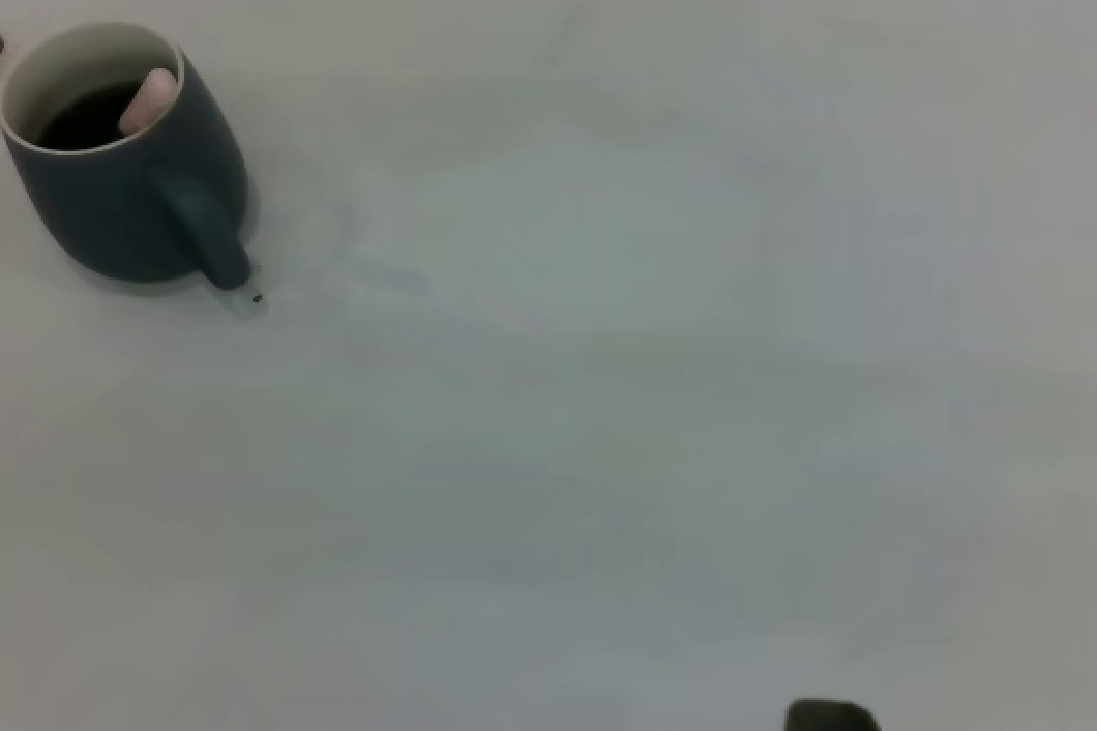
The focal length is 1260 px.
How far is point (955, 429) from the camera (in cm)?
54.7
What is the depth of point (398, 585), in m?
0.522
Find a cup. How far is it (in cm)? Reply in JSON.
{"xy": [143, 206], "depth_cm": 55.9}
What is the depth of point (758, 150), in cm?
63.0
